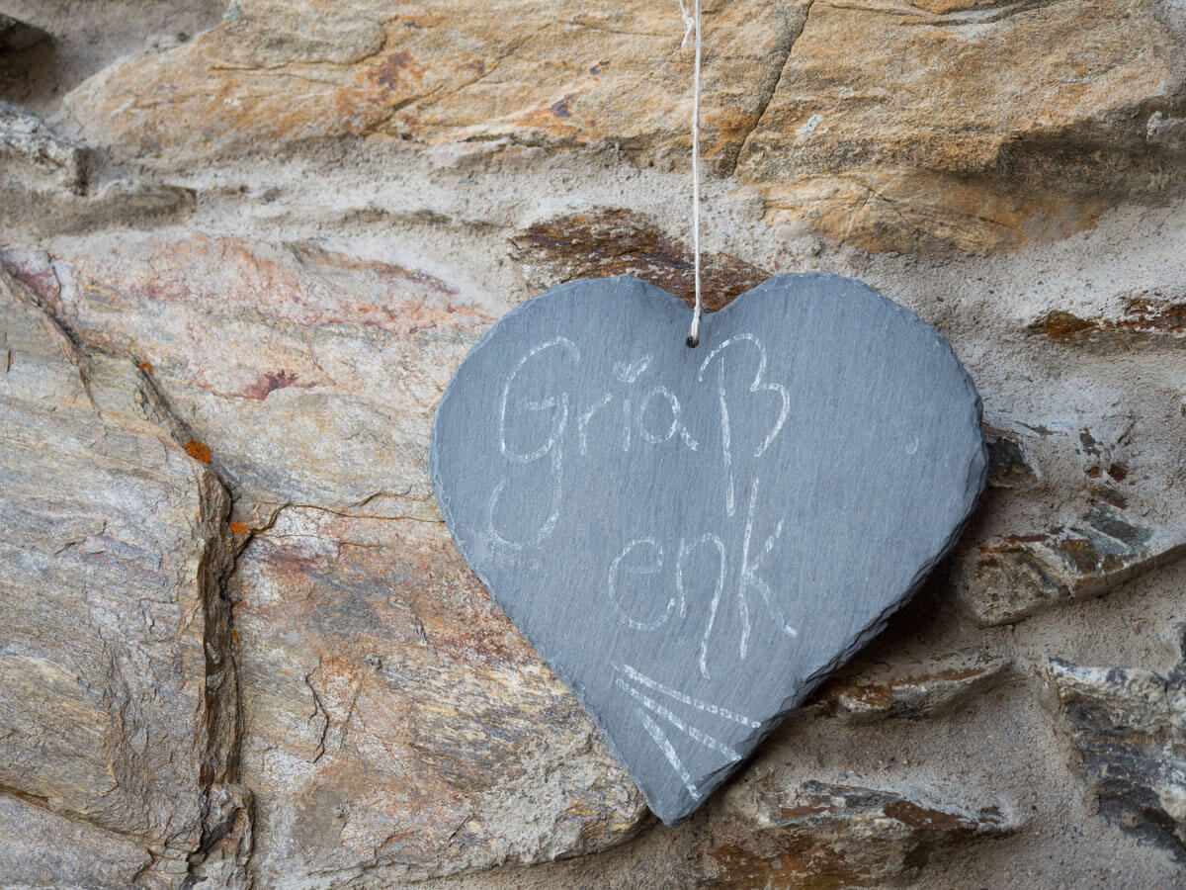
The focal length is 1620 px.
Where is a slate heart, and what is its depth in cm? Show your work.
Pixel: (706, 500)
Edges: (487, 581), (976, 397)
Span in the image = sqrt((976 - 487)^2 + (581 - 397)^2) = 522 px
Physical span ≈ 22.5 cm
Depth = focal length * physical span / span in the image = 1620 * 22.5 / 522 = 69.8 cm
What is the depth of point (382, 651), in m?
0.747
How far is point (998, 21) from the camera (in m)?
0.737
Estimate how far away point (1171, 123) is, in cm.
72.0
